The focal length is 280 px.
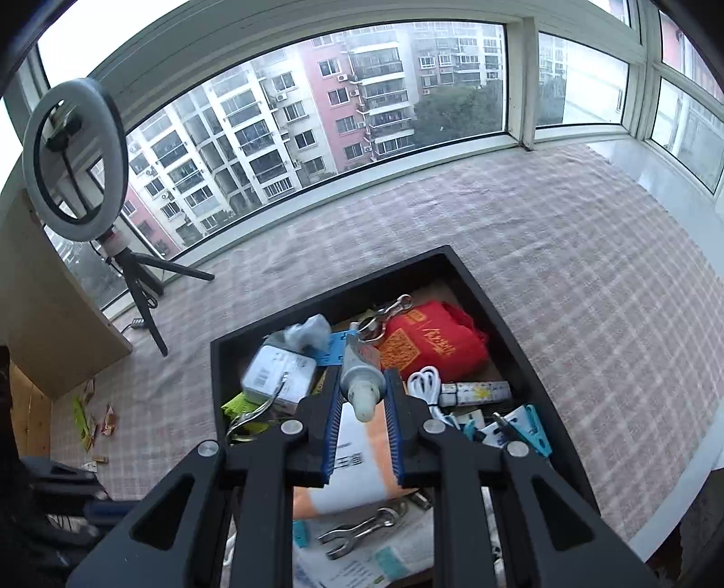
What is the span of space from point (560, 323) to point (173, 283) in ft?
2.216

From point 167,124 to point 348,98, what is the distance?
32.1cm

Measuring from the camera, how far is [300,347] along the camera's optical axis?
0.300 meters

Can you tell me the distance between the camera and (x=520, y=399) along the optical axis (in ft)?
0.764

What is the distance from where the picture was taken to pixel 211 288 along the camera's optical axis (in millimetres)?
444

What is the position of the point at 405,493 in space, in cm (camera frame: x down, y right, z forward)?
(13.6, 3.0, 16.0)

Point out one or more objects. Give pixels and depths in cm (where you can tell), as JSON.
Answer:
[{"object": "grey tin", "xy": [278, 373], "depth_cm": 27.0}, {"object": "black container", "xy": [497, 317], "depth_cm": 25.8}, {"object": "small white-capped tube", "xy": [359, 384], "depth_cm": 10.3}, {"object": "wooden cabinet", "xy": [40, 317]}, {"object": "red pouch", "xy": [430, 343], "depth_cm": 25.4}, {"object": "tripod", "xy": [74, 158]}]

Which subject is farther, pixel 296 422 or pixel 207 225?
pixel 207 225

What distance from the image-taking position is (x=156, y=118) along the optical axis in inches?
11.32

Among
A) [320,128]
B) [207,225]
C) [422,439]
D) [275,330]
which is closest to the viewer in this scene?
[422,439]

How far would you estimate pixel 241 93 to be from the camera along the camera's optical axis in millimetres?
329

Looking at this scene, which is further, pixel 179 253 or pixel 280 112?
pixel 179 253

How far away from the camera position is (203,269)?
48.6cm

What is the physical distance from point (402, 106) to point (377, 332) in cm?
43.3

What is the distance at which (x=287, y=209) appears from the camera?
1.629ft

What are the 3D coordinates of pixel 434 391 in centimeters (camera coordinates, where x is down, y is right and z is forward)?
(8.0, 6.2, 22.7)

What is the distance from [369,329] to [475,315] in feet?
0.385

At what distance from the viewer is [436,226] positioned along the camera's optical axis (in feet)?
1.345
